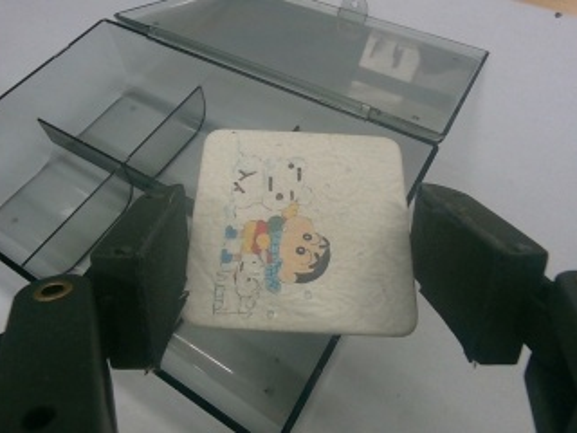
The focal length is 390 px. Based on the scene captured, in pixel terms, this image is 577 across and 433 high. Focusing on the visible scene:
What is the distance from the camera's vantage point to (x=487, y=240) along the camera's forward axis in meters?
0.072

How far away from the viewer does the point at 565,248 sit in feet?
0.584

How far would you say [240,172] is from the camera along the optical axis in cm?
9.5

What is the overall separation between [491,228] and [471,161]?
0.142 m

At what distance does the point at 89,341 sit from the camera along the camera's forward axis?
5.4 cm

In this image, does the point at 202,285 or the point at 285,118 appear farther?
the point at 285,118

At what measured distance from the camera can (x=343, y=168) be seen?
9.6cm

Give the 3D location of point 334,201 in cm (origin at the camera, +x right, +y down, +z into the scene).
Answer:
(1.1, -0.4, 9.3)

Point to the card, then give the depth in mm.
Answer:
(305,224), 90 mm

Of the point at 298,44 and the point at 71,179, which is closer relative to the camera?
the point at 71,179

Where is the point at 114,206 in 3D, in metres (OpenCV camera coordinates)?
(-0.083, -0.005, 0.183)

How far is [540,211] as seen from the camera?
18.7cm

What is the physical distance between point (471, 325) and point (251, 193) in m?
0.054

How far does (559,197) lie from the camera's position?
0.628 feet

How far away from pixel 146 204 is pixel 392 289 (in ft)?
0.186

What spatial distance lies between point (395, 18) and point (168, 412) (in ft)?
0.878

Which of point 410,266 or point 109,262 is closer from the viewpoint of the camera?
point 109,262

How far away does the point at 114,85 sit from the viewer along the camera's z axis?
22.4cm
